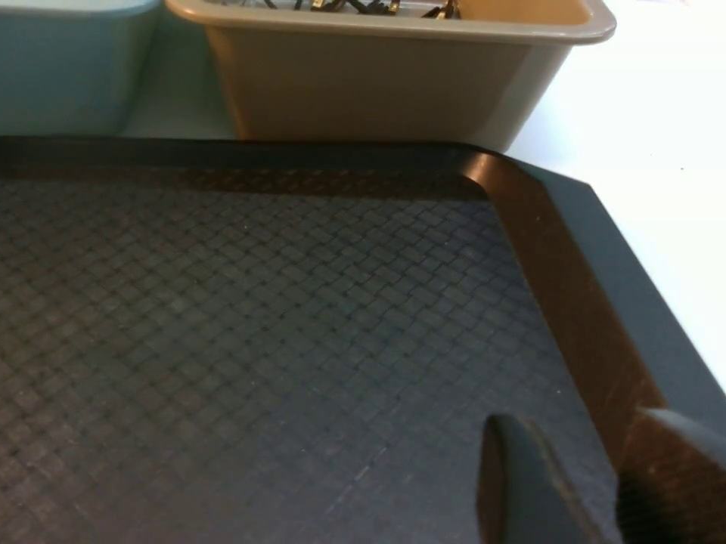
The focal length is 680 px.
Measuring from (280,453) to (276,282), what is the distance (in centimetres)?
8.6

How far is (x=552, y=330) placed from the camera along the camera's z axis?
29.1 cm

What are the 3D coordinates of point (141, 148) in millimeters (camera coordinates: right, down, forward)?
(-118, -66, 362)

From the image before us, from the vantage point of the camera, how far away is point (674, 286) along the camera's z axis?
0.325 m

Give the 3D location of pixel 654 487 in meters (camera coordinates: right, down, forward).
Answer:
(0.041, 0.031, 0.099)

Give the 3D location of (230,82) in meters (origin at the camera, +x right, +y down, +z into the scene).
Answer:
(-0.067, -0.096, 0.347)

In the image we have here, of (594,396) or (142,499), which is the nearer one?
(142,499)

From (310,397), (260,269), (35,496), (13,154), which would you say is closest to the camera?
(35,496)

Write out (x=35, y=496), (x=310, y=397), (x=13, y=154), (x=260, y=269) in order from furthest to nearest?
(x=13, y=154) > (x=260, y=269) > (x=310, y=397) > (x=35, y=496)

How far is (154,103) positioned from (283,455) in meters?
0.253

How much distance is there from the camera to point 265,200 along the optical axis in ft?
1.126

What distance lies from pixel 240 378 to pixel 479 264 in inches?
4.85

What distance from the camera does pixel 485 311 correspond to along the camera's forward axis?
0.293m

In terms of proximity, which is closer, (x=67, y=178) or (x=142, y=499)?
(x=142, y=499)

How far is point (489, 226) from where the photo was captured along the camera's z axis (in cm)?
33.8

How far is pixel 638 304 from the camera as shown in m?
0.274

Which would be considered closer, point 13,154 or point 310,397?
point 310,397

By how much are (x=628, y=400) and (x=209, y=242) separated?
0.189 metres

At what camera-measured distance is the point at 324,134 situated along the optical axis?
0.380m

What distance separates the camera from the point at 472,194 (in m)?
0.357

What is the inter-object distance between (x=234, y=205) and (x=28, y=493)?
16.5 cm

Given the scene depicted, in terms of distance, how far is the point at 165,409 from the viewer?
9.72 inches

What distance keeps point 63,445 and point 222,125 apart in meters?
0.216
